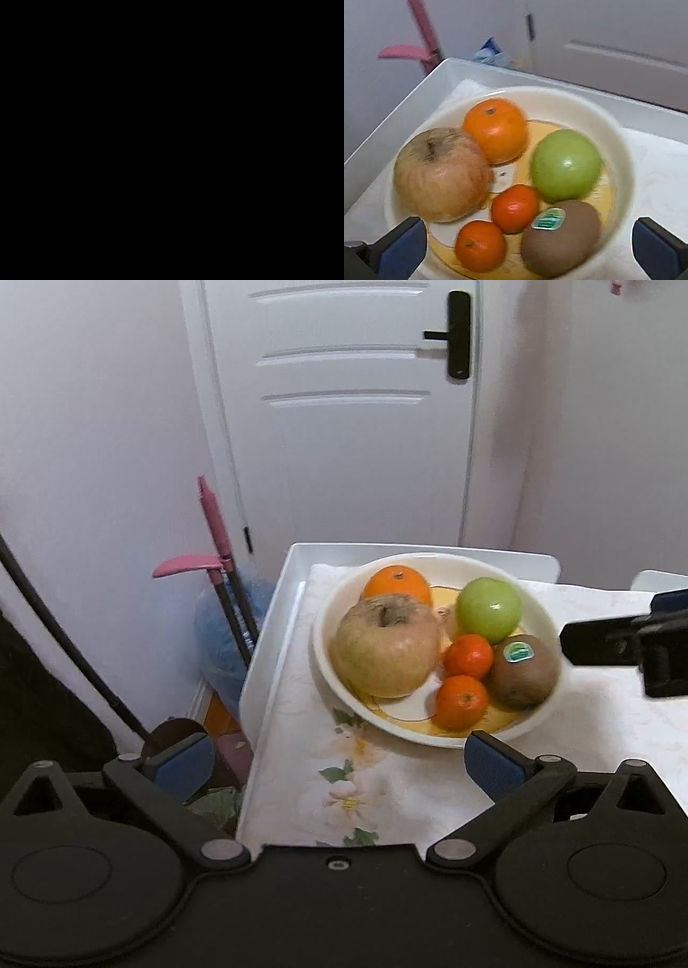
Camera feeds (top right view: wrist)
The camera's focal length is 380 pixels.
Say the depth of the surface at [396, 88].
38.9 inches
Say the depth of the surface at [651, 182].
12.0 inches
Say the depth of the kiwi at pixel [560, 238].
9.3 inches
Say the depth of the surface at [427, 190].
10.1 inches
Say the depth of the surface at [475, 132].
12.3 inches
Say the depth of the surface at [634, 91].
55.4 inches
